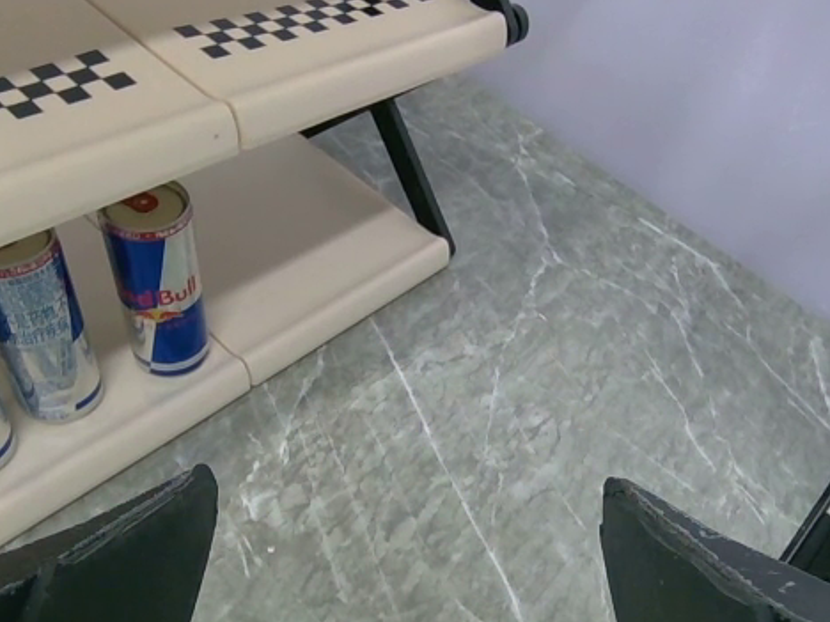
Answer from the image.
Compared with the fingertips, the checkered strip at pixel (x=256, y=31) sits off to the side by 10.3 cm left.
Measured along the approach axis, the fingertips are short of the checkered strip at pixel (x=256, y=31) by 34.4 cm.
